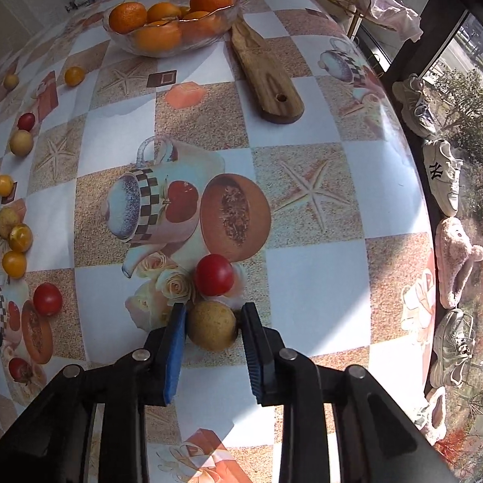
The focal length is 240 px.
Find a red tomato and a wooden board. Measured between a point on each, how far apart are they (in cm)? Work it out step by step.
Red tomato: at (214, 274), depth: about 11.7 cm
Wooden board: at (264, 79), depth: about 13.5 cm
Difference in the image plane: about 14.2 cm
Depth difference = 13.5 - 11.7 = 1.8 cm
Straight-line distance = sqrt(difference in the image plane^2 + depth difference^2) = sqrt(14.2^2 + 1.8^2) = 14.3 cm
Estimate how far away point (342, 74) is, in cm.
13.0
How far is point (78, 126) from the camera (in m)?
0.156
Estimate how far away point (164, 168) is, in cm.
14.3
